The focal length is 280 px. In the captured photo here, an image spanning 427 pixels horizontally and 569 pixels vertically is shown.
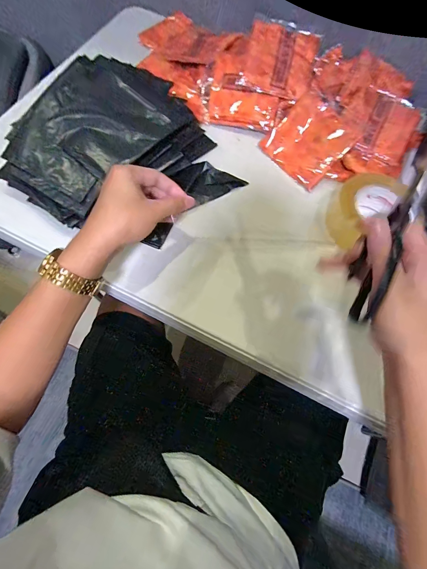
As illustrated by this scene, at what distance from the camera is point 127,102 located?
407 mm

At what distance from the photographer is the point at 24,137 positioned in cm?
39.2

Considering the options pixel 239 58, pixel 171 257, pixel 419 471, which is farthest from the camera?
pixel 239 58

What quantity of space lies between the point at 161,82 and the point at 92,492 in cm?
57.1

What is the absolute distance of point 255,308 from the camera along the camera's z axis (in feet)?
1.308

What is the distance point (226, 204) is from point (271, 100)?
0.705 ft

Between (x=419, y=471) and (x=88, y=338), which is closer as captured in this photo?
(x=419, y=471)

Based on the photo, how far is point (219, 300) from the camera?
0.404 metres

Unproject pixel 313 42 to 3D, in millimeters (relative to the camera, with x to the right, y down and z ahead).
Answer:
(181, -436, 504)

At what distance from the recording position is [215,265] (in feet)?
1.377

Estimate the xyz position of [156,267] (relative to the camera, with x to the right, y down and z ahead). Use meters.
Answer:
(-0.083, -0.025, 0.407)

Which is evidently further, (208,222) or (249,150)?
(249,150)

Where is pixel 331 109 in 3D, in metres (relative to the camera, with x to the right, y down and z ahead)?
(0.204, -0.304, 0.485)

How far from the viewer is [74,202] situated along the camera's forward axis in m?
0.379

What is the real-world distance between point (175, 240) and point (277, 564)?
0.475m

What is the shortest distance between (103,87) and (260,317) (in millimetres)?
406

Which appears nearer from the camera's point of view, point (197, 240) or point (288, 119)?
point (197, 240)

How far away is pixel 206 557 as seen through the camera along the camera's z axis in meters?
0.285

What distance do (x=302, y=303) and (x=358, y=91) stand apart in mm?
411

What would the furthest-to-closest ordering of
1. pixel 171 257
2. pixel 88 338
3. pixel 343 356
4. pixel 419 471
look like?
pixel 88 338
pixel 171 257
pixel 343 356
pixel 419 471

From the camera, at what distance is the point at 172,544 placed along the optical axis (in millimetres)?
286

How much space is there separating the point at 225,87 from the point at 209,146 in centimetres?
10.5

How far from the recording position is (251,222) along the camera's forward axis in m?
0.443
